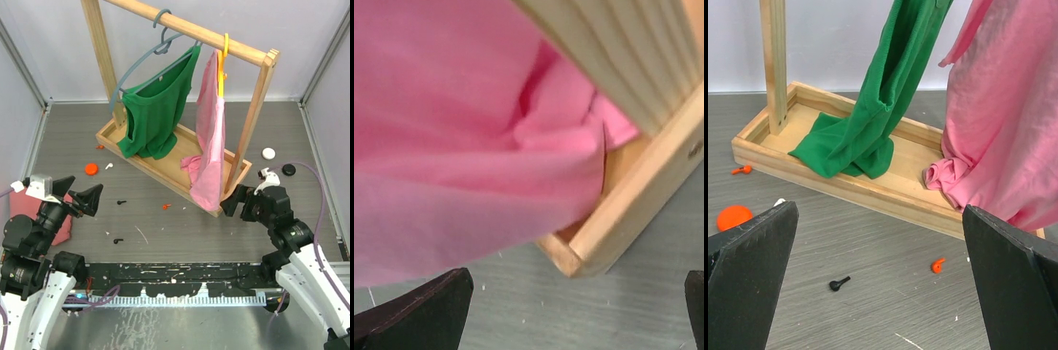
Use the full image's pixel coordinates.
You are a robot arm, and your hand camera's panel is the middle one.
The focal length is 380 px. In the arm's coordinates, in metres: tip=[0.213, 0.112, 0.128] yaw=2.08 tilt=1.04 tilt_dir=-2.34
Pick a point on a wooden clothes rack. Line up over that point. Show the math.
Wooden clothes rack: pixel (664, 182)
Where the gripper would land: (658, 274)
Offset right in the picture ≈ 0.014 m
Offset up in the picture ≈ 0.055 m
Picture right, in the arm's axes = (cos(yaw), sin(yaw)) = (cos(2.08), sin(2.08)) = (-0.487, 0.873)
Picture up, in the arm's axes = (-sin(yaw), cos(yaw)) = (-0.873, -0.487)
Move = offset right * picture right + offset up * picture up = 0.014 * (-0.487, 0.873) + 0.055 * (-0.873, -0.487) = (-0.055, -0.015) m
New position = tip + move = (0.213, 0.112) + (-0.055, -0.015) = (0.158, 0.097) m
Distance to move = sqrt((-0.055)^2 + (-0.015)^2) = 0.057 m
Lined up before moving (within 0.02 m)? 0.057 >= 0.02, so no
